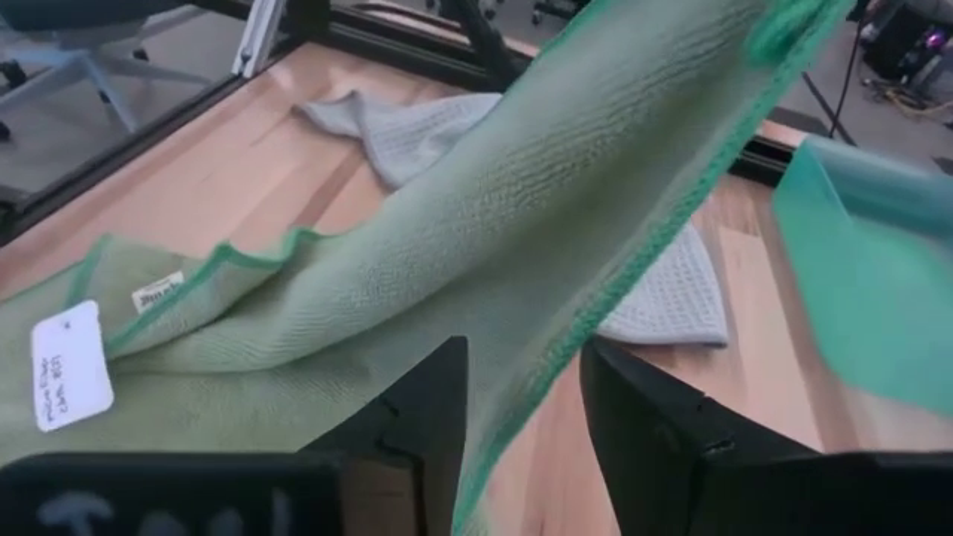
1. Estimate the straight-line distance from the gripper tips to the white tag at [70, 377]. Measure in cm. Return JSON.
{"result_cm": 22.3}
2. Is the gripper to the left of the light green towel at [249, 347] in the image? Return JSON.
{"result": false}
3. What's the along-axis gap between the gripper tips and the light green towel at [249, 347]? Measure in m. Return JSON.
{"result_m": 0.103}
